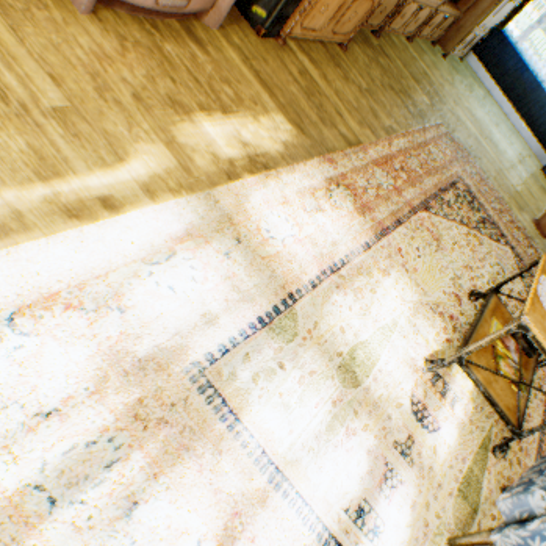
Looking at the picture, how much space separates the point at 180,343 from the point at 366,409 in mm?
1059

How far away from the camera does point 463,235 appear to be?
4.88 m

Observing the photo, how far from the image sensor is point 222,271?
2447mm

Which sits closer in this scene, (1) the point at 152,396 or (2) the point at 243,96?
(1) the point at 152,396

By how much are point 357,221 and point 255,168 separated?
0.84 m

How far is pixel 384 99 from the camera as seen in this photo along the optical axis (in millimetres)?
5636

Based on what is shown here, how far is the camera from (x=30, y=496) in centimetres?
141

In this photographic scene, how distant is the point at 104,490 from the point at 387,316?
6.83ft

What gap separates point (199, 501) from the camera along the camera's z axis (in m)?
1.69

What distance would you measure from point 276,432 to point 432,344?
1.66 m

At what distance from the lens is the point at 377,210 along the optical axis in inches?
154

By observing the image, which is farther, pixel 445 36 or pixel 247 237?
pixel 445 36

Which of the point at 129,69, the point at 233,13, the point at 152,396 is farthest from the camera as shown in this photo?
the point at 233,13

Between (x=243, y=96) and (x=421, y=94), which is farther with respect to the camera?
(x=421, y=94)

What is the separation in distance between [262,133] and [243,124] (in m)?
0.15

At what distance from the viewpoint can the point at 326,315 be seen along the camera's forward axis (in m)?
2.75

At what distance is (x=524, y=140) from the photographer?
10.3 metres

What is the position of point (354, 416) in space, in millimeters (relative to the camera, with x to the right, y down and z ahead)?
(413, 730, 2416)

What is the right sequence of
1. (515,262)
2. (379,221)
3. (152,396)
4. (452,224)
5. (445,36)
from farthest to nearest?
(445,36) → (515,262) → (452,224) → (379,221) → (152,396)

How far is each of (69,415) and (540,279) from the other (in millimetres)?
2920

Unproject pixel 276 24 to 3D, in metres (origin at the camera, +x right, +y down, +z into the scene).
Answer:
(0.05, -1.91, 4.30)

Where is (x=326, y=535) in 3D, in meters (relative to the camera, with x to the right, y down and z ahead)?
(0.22, 1.08, 1.91)

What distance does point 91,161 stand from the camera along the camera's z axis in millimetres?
2400
